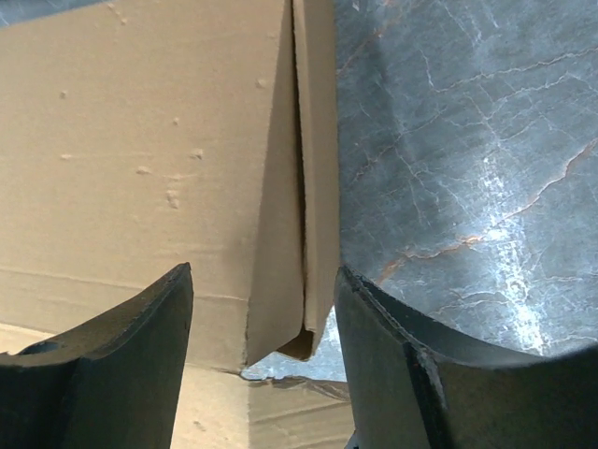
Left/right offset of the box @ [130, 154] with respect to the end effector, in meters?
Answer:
Left: 0.064 m
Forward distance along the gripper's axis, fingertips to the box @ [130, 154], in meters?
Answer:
0.066 m
